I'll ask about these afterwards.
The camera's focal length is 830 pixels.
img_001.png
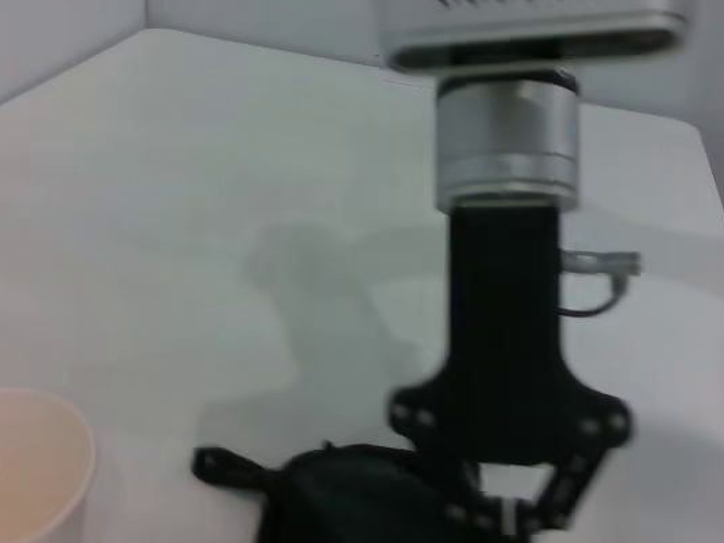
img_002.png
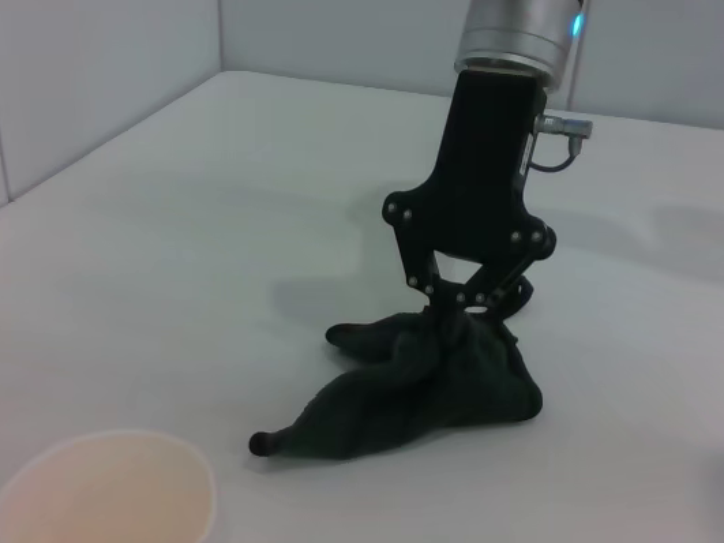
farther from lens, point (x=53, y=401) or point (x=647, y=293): point (x=647, y=293)
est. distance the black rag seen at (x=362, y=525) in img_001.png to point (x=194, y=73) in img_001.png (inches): 22.8
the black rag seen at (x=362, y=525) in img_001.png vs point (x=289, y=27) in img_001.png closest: black rag seen at (x=362, y=525) in img_001.png
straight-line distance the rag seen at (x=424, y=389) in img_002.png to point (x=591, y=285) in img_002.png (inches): 7.9
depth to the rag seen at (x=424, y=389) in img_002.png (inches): 16.9
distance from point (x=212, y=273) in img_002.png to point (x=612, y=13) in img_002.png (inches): 19.7
